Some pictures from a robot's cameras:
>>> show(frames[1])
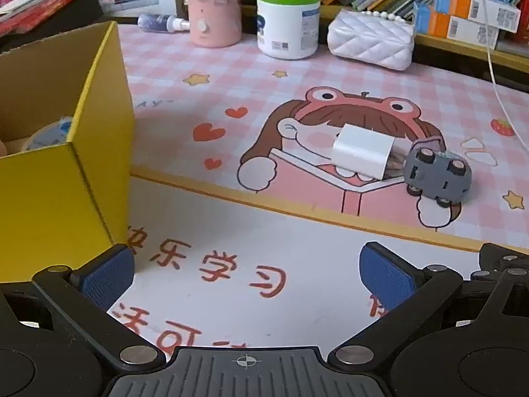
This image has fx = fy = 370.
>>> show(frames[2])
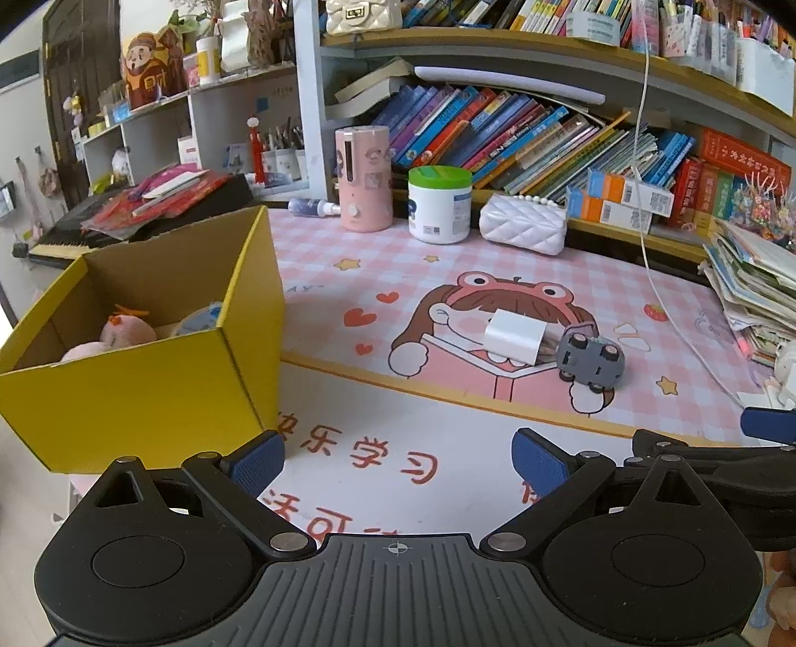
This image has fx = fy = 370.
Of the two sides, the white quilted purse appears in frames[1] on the right.
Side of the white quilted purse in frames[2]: right.
